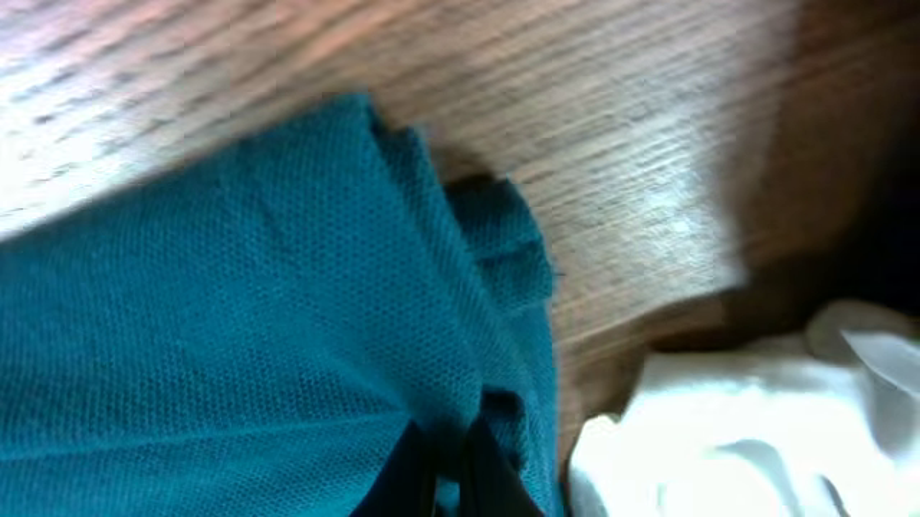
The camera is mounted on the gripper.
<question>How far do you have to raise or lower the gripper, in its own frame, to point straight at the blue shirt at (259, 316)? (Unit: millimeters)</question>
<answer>Up 22 mm.</answer>
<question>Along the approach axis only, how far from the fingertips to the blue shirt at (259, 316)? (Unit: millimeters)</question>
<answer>6 mm.</answer>
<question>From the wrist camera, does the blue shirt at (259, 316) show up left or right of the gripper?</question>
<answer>Left.</answer>
